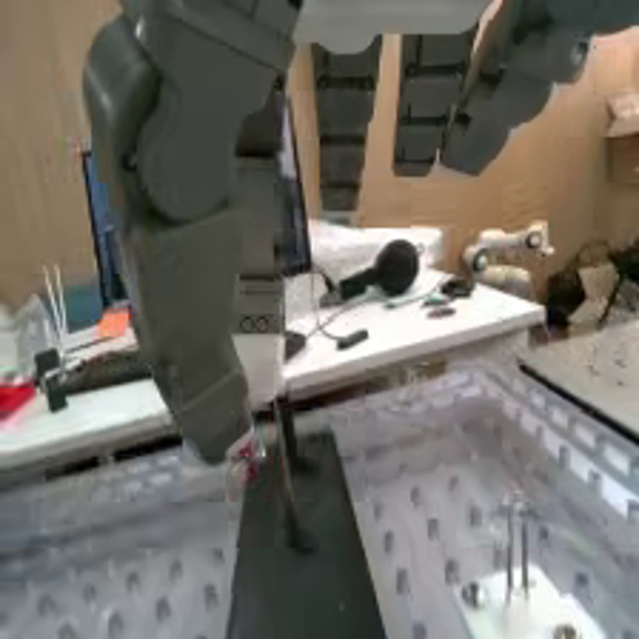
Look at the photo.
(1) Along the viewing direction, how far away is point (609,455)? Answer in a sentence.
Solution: It's 24 centimeters away.
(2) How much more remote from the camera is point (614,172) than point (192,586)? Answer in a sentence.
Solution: I'd say 256 centimeters.
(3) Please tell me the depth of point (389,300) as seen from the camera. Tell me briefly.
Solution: Approximately 95 centimeters.
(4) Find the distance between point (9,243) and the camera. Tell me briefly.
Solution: Roughly 241 centimeters from the viewpoint.
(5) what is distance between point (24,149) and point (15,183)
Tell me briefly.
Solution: 17 centimeters or so.
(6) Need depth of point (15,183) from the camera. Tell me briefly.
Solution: 236 centimeters, roughly.
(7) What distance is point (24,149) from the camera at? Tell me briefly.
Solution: Roughly 233 centimeters from the viewpoint.
